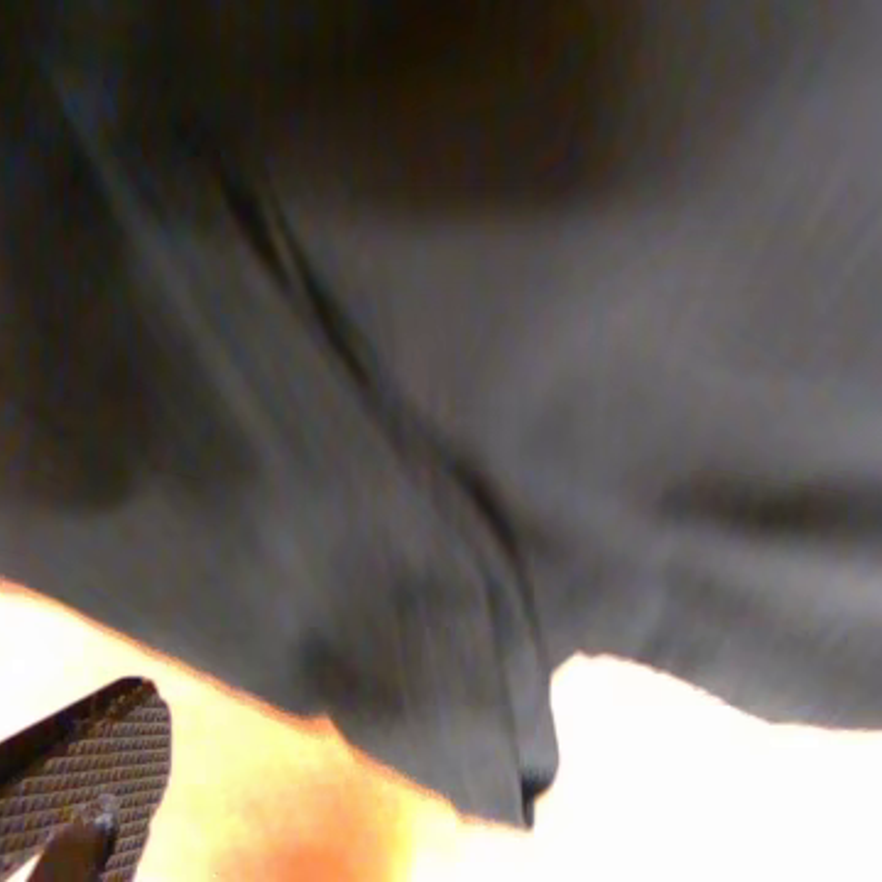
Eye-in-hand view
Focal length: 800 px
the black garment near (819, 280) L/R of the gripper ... right
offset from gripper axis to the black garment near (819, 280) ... right by 4.8 cm, up by 3.8 cm
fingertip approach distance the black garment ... 6.2 cm
